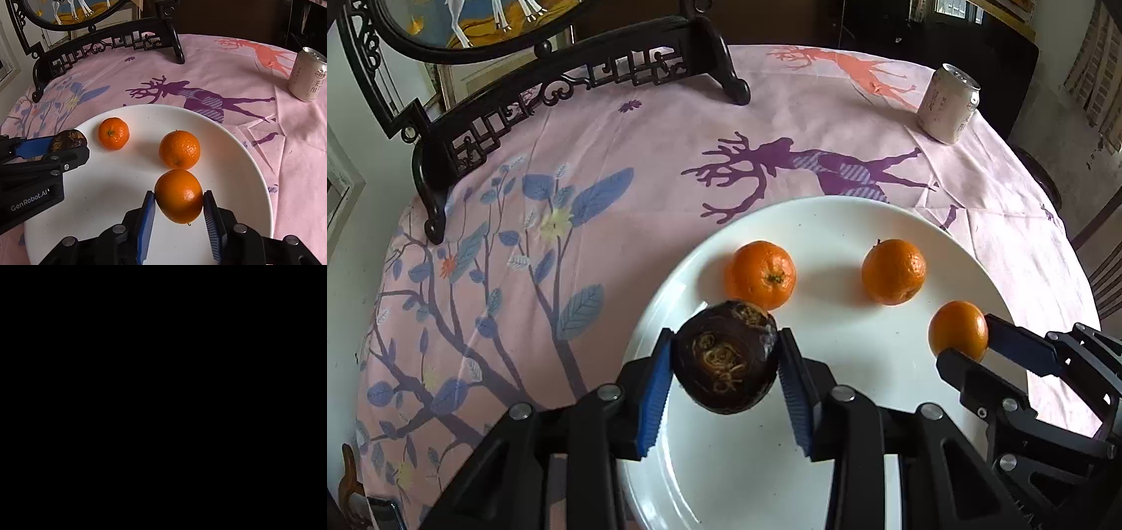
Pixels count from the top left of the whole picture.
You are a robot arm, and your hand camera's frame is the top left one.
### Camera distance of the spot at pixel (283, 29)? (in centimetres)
Around 65.3 centimetres

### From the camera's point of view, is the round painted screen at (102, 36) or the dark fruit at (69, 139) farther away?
The round painted screen

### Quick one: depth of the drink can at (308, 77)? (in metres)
Around 0.206 metres

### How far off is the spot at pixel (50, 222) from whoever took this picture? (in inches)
Around 6.1 inches

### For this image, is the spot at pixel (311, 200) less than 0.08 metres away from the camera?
No

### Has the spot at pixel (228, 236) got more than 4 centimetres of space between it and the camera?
Yes

